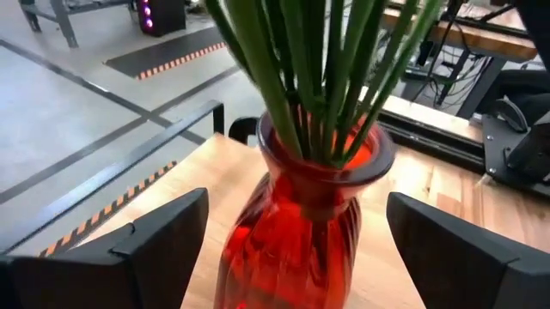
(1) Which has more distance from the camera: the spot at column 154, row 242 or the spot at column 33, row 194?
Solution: the spot at column 33, row 194
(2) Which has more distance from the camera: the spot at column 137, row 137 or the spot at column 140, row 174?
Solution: the spot at column 137, row 137
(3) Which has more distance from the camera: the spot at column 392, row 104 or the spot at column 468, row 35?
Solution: the spot at column 468, row 35
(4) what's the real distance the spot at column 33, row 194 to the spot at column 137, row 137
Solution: roughly 0.64 m
